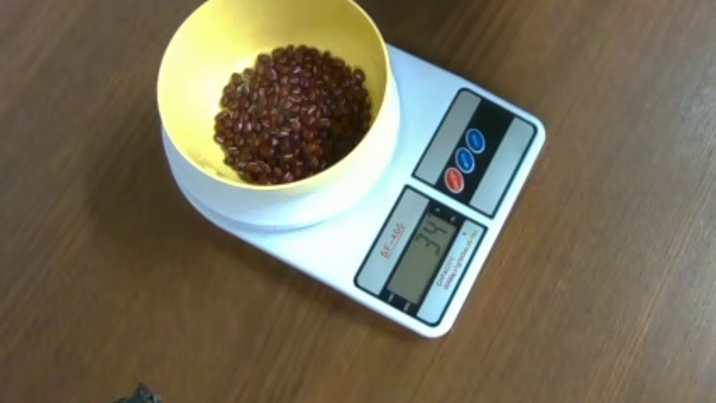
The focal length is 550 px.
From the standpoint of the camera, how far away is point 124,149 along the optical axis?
0.391 meters

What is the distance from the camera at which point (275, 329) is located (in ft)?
1.108

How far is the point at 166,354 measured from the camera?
1.123ft

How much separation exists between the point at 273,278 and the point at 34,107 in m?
0.212

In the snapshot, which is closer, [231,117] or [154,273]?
[231,117]

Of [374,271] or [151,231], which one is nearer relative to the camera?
[374,271]

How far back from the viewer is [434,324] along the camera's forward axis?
0.310 meters

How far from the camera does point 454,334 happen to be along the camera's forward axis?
12.66 inches

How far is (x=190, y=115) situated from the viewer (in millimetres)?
318

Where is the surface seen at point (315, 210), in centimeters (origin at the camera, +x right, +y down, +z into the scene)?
(-2.3, 0.6, 31.9)

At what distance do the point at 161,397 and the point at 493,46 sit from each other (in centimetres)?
30.9

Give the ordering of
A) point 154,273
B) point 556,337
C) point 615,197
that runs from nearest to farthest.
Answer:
point 556,337
point 615,197
point 154,273

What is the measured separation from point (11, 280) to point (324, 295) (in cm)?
20.1

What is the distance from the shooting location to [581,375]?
304 mm

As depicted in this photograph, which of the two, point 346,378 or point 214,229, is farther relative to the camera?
point 214,229

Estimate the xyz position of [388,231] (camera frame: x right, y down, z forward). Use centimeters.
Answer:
(1.9, 1.8, 32.4)

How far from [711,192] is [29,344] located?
0.437 m

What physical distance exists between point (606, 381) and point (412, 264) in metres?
0.133

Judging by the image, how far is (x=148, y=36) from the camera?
417 millimetres

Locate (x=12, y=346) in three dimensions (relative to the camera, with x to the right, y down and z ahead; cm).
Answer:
(-21.1, 9.0, 35.8)

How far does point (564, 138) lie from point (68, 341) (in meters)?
0.337

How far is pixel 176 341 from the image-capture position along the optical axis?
344 mm

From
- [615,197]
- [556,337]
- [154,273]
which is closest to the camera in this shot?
[556,337]
